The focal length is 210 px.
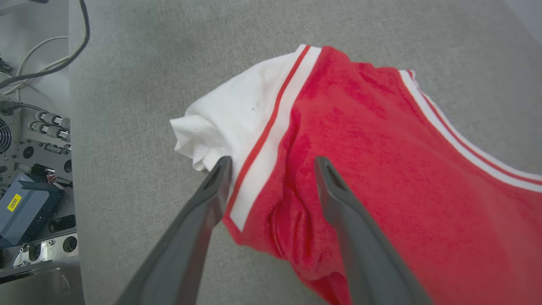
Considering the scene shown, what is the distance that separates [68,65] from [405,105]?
0.320 meters

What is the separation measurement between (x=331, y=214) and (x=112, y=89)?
0.708 ft

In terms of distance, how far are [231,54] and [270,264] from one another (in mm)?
168

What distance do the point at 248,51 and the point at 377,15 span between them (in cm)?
12.7

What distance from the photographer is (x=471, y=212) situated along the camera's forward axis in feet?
0.413

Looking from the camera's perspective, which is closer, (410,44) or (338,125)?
(338,125)

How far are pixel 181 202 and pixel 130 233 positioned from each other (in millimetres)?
47

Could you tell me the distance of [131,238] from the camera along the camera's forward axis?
0.493 feet

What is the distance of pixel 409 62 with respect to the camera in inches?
6.82

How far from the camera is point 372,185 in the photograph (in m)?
0.131

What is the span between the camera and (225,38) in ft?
0.601

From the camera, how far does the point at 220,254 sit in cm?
14.0

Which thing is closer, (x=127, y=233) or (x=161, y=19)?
(x=127, y=233)

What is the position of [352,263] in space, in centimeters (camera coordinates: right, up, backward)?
(2.7, -3.6, -6.6)

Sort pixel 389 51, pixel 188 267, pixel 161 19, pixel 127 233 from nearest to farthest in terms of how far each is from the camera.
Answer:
pixel 188 267 → pixel 127 233 → pixel 389 51 → pixel 161 19

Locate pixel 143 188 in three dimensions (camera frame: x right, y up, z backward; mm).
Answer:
(-99, -29, -158)

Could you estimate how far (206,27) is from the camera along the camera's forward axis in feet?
0.618

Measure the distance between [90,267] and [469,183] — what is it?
281 mm

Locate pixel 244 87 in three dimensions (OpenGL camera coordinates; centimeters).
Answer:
(-1.8, 4.5, -14.6)

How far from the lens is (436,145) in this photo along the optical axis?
147 mm

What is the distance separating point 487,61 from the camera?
0.181 metres

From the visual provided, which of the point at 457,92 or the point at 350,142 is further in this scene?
the point at 457,92

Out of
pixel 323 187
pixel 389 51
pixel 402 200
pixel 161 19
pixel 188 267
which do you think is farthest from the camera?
pixel 161 19
